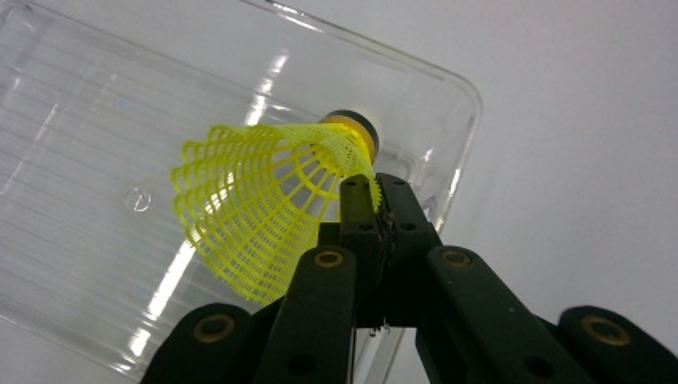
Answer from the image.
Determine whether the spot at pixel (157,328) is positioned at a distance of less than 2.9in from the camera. Nope.
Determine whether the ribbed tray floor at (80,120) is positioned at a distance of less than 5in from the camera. Nope.
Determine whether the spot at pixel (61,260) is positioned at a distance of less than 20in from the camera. Yep.
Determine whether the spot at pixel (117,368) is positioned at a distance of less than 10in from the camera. Yep.
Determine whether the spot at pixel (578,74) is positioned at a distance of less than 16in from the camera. Yep.
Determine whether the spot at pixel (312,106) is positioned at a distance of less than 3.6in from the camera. Nope.
